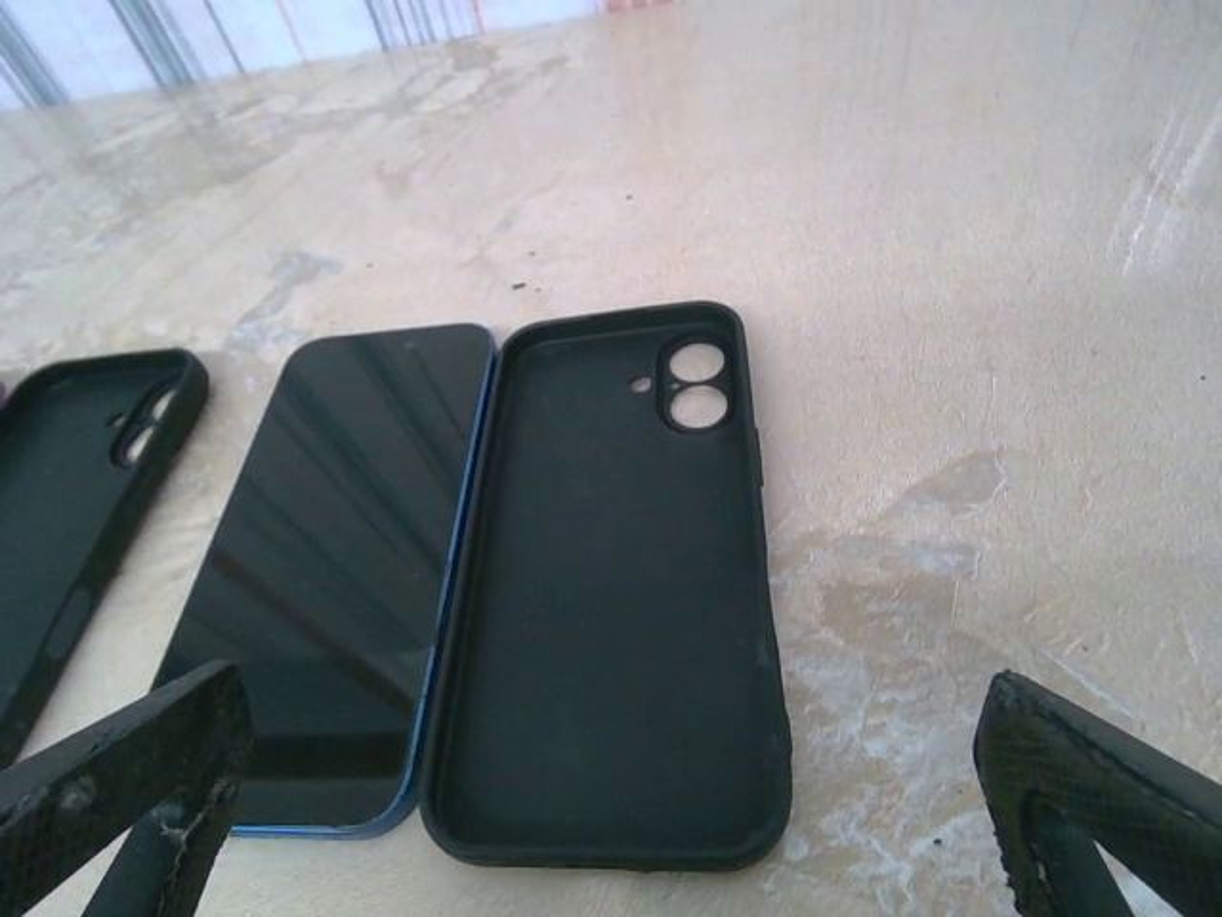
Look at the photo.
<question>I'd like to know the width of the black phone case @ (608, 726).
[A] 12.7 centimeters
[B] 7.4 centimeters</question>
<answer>B</answer>
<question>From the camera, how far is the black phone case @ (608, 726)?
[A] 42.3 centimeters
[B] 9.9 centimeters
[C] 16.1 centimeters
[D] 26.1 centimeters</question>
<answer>C</answer>
